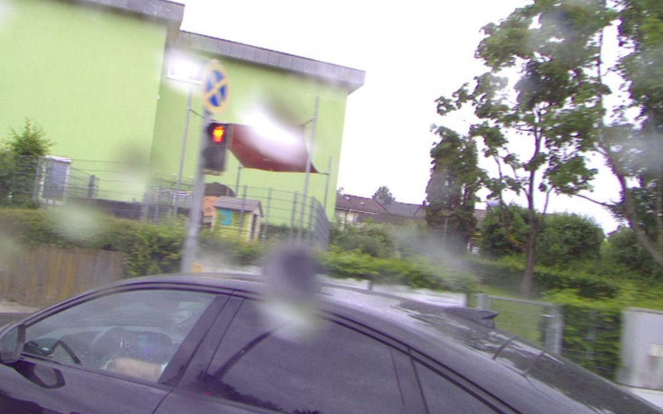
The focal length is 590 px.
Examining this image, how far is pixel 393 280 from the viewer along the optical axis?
9.49 m

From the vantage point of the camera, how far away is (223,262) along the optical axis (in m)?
9.56

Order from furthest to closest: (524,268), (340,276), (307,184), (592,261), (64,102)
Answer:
(592,261)
(307,184)
(524,268)
(64,102)
(340,276)

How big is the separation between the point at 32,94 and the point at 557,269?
22405mm

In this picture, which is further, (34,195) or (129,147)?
(129,147)

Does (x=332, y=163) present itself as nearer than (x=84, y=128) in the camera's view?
No

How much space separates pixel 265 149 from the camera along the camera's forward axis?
17292 mm

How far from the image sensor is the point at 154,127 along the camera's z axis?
944 inches

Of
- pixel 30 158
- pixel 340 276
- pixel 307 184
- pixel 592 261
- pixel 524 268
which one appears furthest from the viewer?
pixel 592 261

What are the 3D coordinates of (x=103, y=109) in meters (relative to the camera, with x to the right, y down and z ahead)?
(-9.21, -3.83, 23.25)

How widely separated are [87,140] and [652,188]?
19.9 metres

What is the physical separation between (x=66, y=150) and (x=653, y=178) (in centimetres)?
2144

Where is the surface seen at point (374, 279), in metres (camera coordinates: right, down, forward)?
(0.67, 1.14, 9.70)

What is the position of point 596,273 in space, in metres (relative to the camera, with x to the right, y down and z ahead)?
(12.27, 3.08, 30.14)

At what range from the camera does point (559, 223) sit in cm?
3230

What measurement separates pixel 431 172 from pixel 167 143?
1725 centimetres

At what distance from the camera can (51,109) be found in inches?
886

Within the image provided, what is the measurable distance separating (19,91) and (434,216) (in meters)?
23.9

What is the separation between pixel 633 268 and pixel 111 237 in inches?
1081

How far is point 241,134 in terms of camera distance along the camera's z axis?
54.2 feet

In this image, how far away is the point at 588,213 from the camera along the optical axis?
106 ft

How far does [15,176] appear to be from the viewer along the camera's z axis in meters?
13.3

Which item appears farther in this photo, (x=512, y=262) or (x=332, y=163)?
(x=332, y=163)
